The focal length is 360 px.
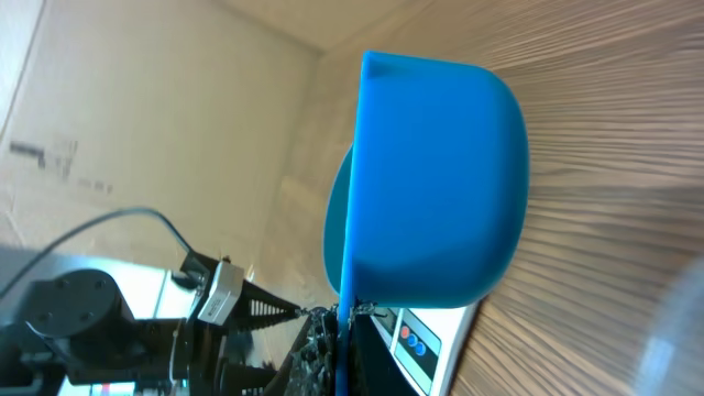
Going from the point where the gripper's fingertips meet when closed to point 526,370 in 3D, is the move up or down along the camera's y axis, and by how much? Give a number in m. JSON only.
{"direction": "down", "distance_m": 0.090}

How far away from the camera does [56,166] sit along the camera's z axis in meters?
0.90

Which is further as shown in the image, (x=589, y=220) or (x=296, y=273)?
(x=296, y=273)

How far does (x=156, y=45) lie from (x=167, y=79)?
0.272 ft

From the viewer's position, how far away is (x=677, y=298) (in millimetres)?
191

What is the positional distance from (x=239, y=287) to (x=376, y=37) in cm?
57.2

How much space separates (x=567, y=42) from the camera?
0.30m

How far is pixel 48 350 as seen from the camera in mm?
290

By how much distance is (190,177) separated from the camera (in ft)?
3.31

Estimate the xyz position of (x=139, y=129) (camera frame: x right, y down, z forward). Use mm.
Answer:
(-550, -175, 928)

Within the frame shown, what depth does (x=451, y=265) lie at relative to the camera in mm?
97

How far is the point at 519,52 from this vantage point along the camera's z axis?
1.128 ft

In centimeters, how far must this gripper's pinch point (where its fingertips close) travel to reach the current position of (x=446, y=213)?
4.0

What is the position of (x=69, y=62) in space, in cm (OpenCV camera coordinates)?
(-66.8, -32.1, 84.5)

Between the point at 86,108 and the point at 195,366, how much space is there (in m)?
0.85

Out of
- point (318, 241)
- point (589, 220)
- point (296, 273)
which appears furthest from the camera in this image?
point (296, 273)

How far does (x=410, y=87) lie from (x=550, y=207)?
0.22 metres

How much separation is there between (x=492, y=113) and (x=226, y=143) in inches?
39.33

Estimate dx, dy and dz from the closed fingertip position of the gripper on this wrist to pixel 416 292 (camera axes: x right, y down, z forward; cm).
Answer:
(1.9, -0.8, 0.5)

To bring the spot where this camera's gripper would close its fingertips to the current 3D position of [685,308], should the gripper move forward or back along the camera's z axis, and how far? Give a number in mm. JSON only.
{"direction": "forward", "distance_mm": 92}

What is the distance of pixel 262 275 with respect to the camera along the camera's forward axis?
0.99 m

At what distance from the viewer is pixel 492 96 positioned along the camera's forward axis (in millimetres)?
104

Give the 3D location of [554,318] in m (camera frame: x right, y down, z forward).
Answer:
(0.142, 0.085, 0.245)

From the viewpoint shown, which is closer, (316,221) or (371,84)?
(371,84)

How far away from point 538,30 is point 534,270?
0.22m

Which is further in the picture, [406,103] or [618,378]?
[618,378]

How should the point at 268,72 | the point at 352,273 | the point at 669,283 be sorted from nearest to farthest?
the point at 352,273
the point at 669,283
the point at 268,72
